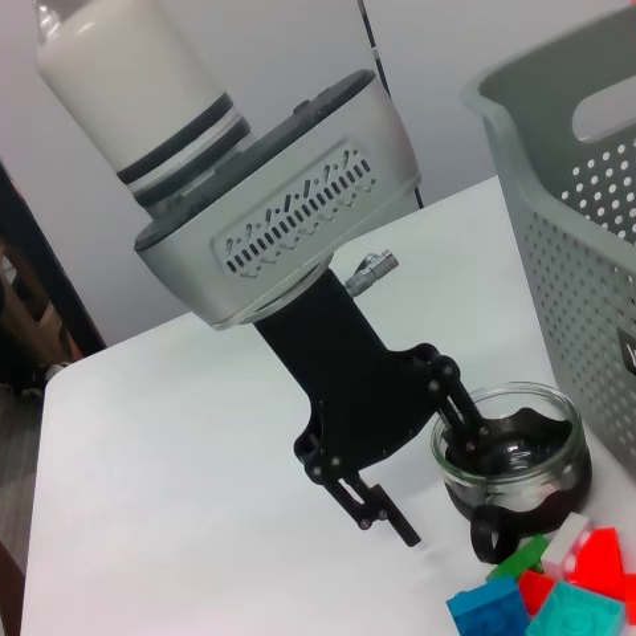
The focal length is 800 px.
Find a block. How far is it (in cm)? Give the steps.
Position in the image: (559, 588)
Edges: (541, 608), (623, 608)
Span in pixels = 623 − 541 = 82 px
Physical span ≈ 3.4 cm
Depth = focal length × physical span ÷ span in pixels = 800 × 3.4 ÷ 82 = 33.2 cm
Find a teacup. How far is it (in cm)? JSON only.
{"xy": [513, 457], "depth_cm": 44.0}
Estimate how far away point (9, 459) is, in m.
2.226
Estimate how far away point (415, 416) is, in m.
0.361
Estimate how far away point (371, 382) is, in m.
0.349
